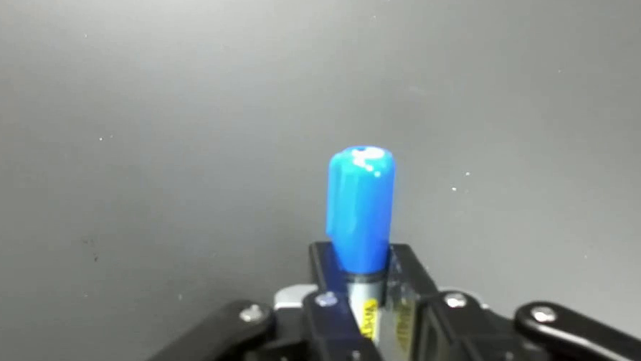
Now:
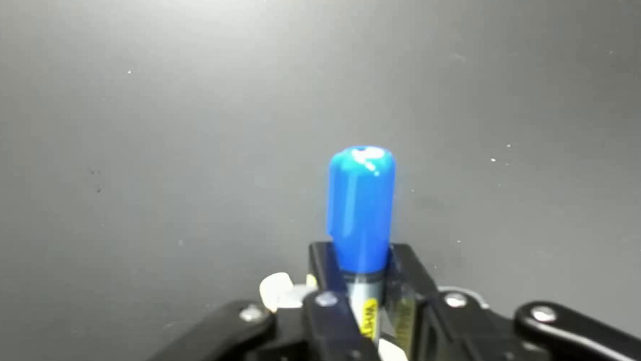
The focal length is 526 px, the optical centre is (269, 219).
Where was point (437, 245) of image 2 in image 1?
hidden
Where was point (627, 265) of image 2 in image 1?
[573, 270]
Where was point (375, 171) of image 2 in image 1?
moved
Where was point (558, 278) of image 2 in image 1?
[515, 287]
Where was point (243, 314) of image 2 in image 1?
on the gripper
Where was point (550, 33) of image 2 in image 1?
[503, 57]
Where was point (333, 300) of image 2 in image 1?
on the gripper
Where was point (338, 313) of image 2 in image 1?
on the gripper
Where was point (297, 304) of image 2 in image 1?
on the gripper
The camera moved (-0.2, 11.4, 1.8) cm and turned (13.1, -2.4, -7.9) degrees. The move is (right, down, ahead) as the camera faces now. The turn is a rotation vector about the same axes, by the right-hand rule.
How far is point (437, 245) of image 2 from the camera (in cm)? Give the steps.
In image 1: hidden, so can't triangulate
Depth: about 32.0 cm
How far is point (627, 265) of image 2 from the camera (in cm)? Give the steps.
In image 1: (573, 270)
Lens distortion: small
Corrected for the turn = (573, 270) rotated by (-13.1, 2.4, 7.9) degrees = (603, 447)
Shift in y = 447 - 265 = 182 px
Pixels from centre = 447 - 219 = 228 px
Depth = (focal length * move down - pixels from centre * move ahead) / shift = (526 * 11.4 - 228 * 1.8) / 182 = (5996.4 - 410.4) / 182 = 5586 / 182 = 30.7 cm
